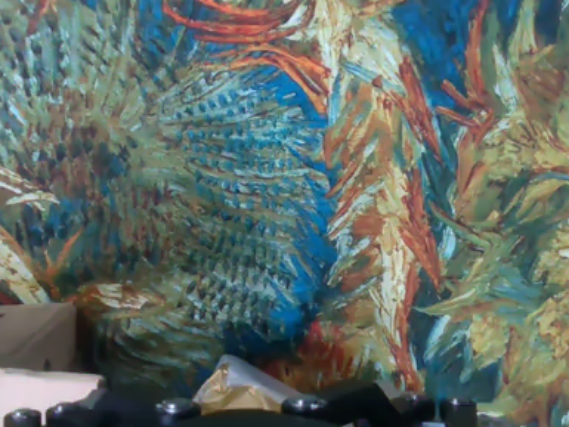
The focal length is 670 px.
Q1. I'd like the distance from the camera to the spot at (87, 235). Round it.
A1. about 42 cm

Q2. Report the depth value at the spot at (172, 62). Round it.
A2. about 42 cm

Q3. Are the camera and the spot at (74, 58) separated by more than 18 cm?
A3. yes

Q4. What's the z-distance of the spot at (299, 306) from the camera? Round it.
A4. about 42 cm

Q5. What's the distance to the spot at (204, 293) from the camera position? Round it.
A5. about 42 cm

